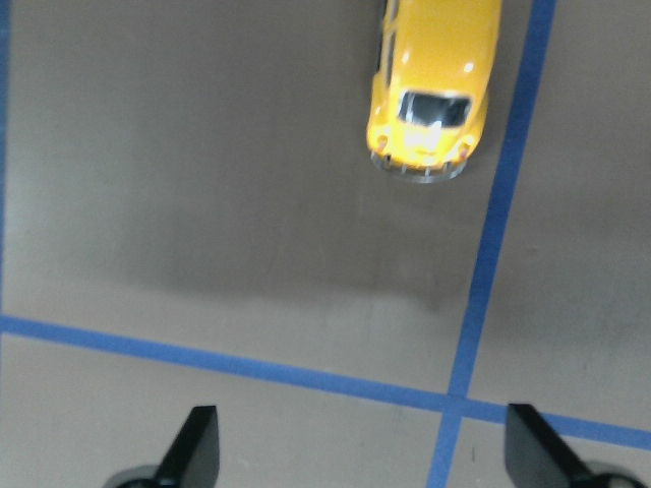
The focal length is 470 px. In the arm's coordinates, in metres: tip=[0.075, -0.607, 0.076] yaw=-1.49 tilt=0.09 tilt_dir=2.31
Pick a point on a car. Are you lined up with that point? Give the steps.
Car: at (437, 46)
Where the gripper would land: (364, 336)
Error right in the picture: about 0.027 m
Error up in the picture: about 0.127 m
Picture right, in the arm's axes = (cos(yaw), sin(yaw)) = (cos(-1.49), sin(-1.49)) = (0.081, -0.997)
Picture up, in the arm's axes = (-sin(yaw), cos(yaw)) = (0.997, 0.081)
Move = error right * picture right + error up * picture up = 0.027 * (0.081, -0.997) + 0.127 * (0.997, 0.081) = (0.129, -0.017) m
Target = tip + move = (0.075, -0.607) + (0.129, -0.017) = (0.204, -0.624) m
Distance to move = sqrt(0.129^2 + (-0.017)^2) = 0.130 m
Lined up (within 0.02 m)? 0.130 >= 0.02, so no
